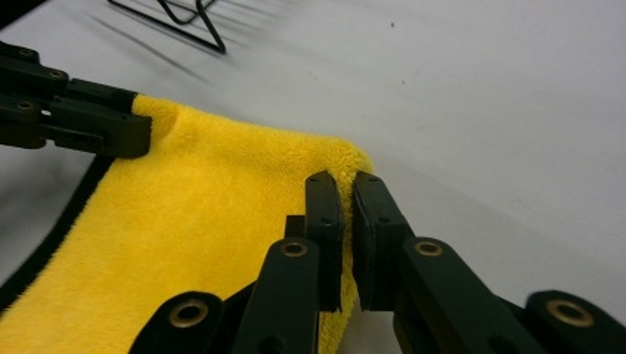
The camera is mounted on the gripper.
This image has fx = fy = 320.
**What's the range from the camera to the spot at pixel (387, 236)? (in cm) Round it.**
approximately 7 centimeters

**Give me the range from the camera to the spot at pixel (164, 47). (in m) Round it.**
approximately 0.26 meters

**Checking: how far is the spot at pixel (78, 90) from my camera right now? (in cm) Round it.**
approximately 15 centimeters

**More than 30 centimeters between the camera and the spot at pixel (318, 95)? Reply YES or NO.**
NO

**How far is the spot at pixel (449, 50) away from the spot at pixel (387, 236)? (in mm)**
approximately 152 millimeters

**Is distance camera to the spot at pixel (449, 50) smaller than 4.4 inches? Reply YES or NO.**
NO

